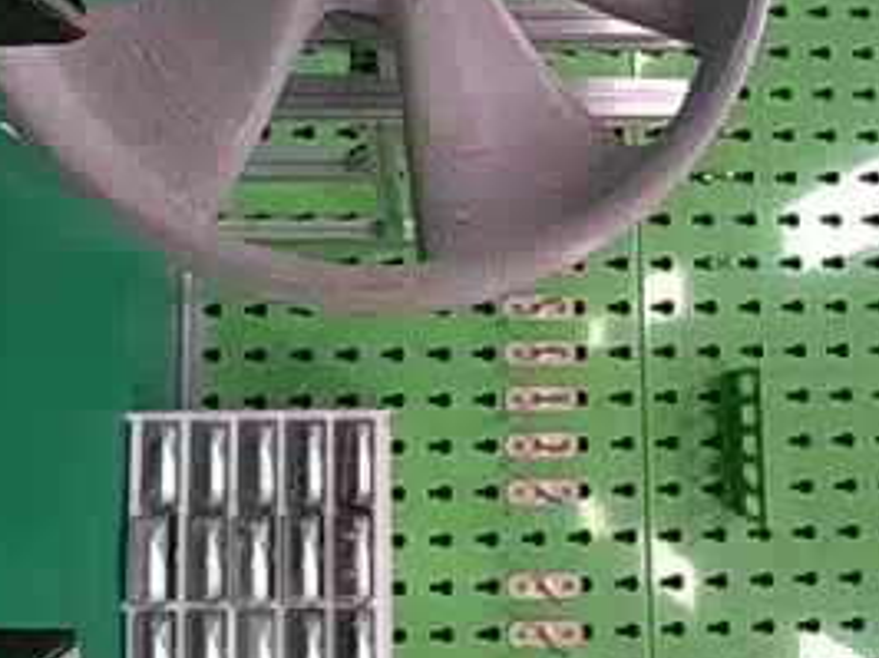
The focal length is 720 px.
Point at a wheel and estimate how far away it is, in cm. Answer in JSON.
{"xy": [143, 100], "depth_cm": 24.5}
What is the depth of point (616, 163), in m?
0.258
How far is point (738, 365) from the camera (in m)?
0.791
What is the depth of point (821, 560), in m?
0.772
